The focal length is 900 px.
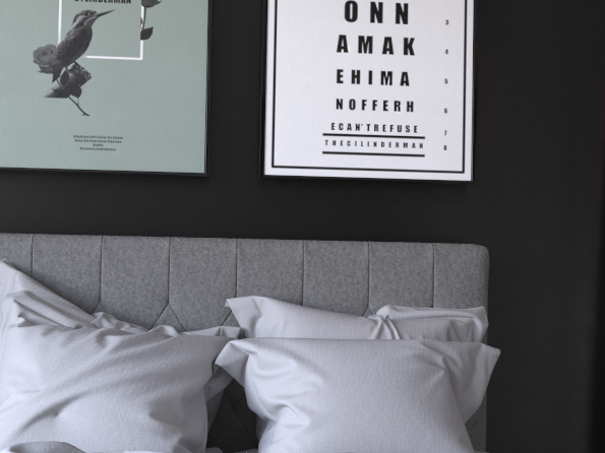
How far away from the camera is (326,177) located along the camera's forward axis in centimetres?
325

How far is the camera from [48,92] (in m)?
3.15

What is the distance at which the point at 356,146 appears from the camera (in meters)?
3.27

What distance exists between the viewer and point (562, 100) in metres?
3.42

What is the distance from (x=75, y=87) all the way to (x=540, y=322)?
189cm

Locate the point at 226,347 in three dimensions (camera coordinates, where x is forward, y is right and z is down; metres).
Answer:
(2.74, -0.23, 0.37)

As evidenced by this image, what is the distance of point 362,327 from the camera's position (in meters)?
2.93

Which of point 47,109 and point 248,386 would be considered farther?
point 47,109

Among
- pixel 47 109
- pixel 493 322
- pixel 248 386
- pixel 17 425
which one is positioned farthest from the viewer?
pixel 493 322

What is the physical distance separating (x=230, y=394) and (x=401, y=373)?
0.71 m

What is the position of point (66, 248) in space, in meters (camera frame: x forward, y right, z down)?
(3.03, -0.80, 0.07)

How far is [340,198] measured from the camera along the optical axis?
330 cm

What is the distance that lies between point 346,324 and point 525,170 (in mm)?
981

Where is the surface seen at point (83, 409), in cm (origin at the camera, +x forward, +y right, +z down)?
(242, -59, 50)

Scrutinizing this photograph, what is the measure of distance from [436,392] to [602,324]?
3.58 feet

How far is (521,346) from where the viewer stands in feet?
11.0

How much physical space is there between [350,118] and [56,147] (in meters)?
1.05

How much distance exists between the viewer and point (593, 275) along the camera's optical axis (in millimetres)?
3406

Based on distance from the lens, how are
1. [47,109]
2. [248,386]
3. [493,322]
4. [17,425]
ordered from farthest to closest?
[493,322] > [47,109] > [248,386] > [17,425]

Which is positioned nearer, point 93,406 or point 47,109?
point 93,406

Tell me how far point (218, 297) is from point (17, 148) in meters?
0.88

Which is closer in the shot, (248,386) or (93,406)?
(93,406)

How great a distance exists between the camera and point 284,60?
3250mm
